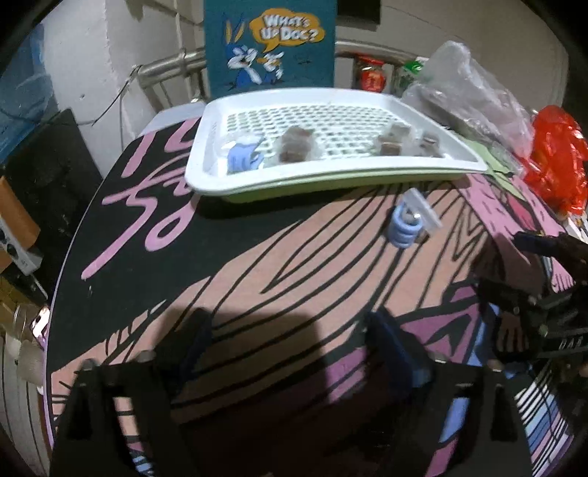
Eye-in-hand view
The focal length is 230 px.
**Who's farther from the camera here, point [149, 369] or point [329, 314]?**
Point [329, 314].

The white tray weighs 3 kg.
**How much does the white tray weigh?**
The white tray weighs 3 kg.

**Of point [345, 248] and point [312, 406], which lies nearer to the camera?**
It's point [312, 406].

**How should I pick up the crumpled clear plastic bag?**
Pinch a loose fold and lift gently.

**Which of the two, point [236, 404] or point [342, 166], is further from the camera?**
Looks like point [342, 166].

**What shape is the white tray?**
Rectangular with rounded corners

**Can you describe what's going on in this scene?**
A table covered with a colorful, boldly patterned cloth holds a white perforated tray with a few small items in it. A small blue and white object sits on the cloth nearby, and dark robotic gripper parts reach into view. Behind the tray are a cartoon picture and some crumpled plastic bags.

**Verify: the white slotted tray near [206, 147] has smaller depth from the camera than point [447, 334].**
no

